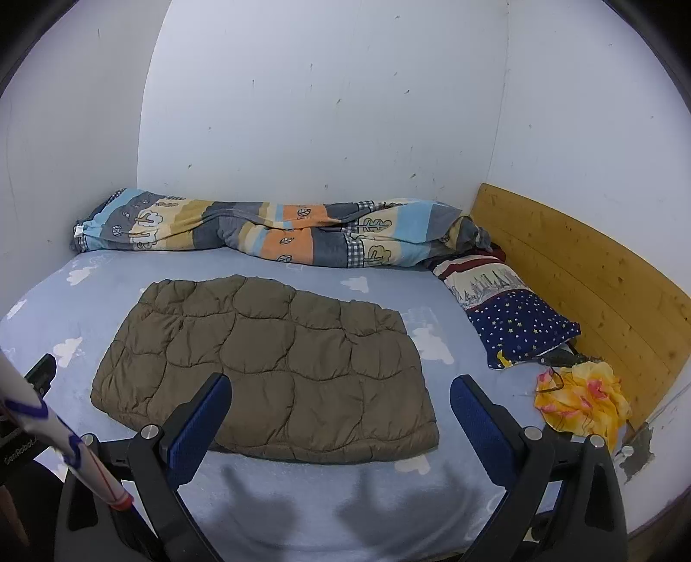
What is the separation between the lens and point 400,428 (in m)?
0.319

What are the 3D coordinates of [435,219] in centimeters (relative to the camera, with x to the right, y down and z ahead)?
(33.7, -28.4, 88.3)

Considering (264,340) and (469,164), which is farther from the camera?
(469,164)

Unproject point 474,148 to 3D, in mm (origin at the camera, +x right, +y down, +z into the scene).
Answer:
(719, -815, 1143)

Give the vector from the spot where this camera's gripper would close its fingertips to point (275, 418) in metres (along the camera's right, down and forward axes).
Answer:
(-0.081, 0.106, 0.159)

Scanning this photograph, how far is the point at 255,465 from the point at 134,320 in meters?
0.307

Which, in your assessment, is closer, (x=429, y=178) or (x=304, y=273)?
(x=304, y=273)

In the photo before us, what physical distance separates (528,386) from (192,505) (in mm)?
688

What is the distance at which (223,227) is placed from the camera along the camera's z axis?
818 mm

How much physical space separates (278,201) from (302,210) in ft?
1.107

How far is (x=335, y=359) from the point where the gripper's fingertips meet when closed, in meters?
0.251

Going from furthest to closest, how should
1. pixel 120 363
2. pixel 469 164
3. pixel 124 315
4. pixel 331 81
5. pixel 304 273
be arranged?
pixel 469 164 → pixel 331 81 → pixel 304 273 → pixel 124 315 → pixel 120 363

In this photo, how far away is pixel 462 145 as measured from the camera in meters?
1.135

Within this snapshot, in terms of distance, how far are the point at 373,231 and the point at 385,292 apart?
0.263 metres

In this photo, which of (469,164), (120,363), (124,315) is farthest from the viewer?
(469,164)

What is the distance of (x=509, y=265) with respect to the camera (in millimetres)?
1005

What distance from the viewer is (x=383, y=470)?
319 millimetres

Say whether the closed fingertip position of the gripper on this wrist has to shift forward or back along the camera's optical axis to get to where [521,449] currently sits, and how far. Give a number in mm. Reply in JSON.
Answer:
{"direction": "back", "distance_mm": 72}

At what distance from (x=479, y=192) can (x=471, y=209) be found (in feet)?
0.379

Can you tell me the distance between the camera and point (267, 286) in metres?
0.431

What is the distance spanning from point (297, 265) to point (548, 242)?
0.955 metres

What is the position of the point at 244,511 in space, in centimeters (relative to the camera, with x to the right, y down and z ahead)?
(-12.1, 26.3, 23.5)

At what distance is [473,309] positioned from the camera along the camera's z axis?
75.4cm

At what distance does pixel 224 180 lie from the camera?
3.739 ft

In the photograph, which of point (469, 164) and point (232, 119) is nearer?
point (232, 119)

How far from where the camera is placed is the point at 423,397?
1.189ft

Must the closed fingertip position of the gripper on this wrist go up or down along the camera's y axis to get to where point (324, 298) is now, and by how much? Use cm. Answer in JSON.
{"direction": "up", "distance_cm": 3.7}
